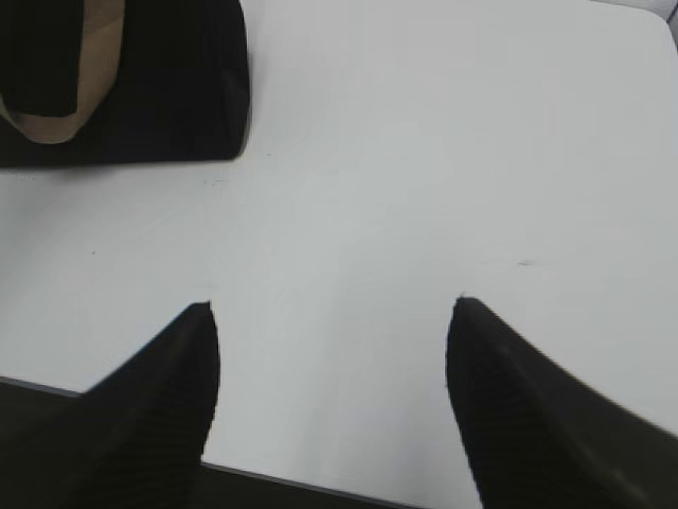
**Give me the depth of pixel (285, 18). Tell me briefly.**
The estimated depth of pixel (285, 18) from the camera is 20.6 in.

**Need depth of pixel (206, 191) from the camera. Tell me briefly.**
In camera coordinates, pixel (206, 191) has a depth of 16.0 in.

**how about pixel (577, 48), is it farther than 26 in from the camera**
No

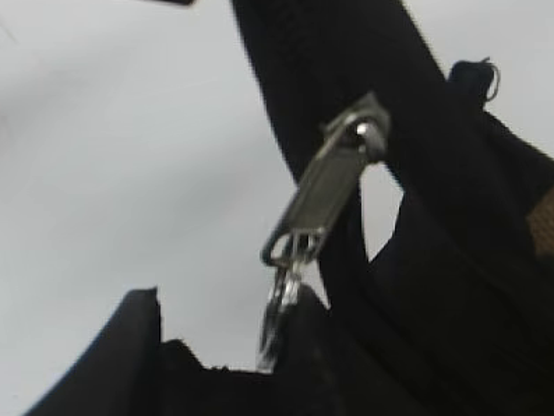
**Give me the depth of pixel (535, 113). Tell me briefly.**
The estimated depth of pixel (535, 113) from the camera is 15.3 in.

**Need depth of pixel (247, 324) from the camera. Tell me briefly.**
In camera coordinates, pixel (247, 324) has a depth of 13.4 in.

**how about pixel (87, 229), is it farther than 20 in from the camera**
No

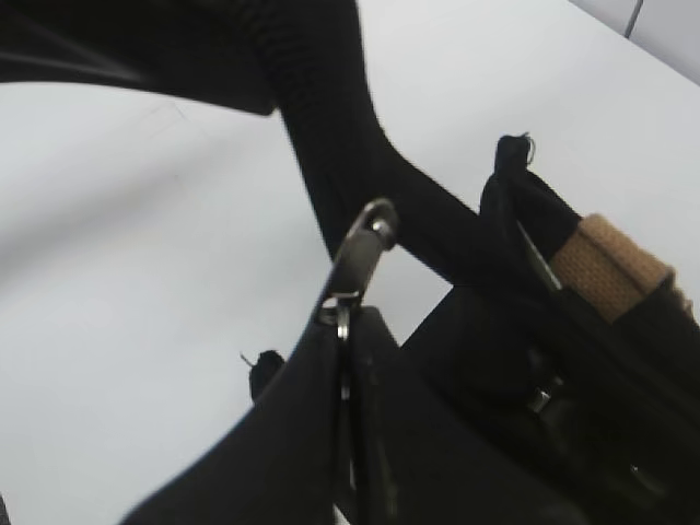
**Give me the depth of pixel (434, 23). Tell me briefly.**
The estimated depth of pixel (434, 23) from the camera is 18.5 in.

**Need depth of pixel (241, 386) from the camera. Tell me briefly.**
In camera coordinates, pixel (241, 386) has a depth of 13.5 in.

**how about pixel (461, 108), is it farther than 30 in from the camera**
No

